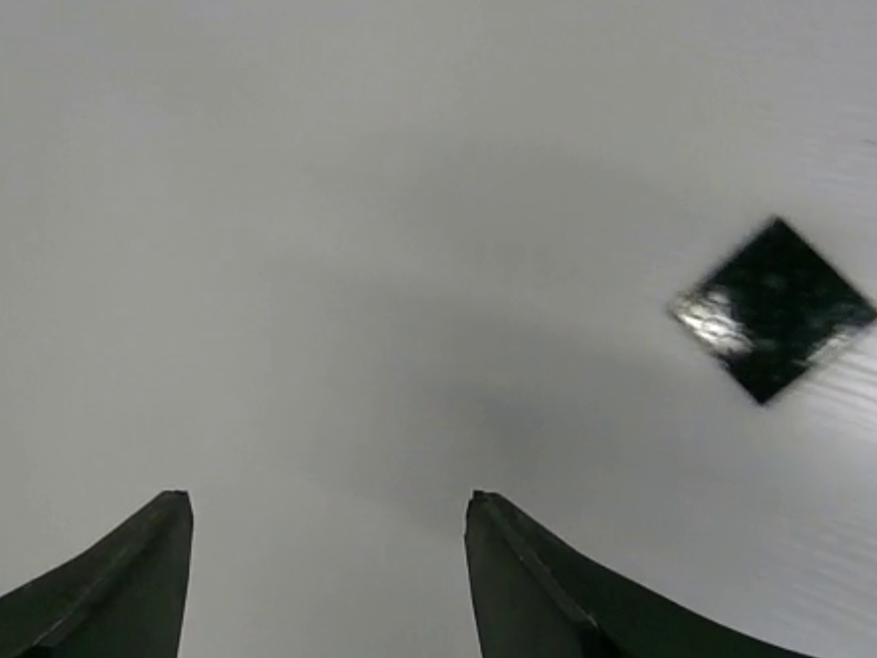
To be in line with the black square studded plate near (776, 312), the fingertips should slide 15.5 cm to the right.
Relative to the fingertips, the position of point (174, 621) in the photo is lower.
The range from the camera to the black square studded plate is 27.0 cm.
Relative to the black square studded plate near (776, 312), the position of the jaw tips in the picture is lower.
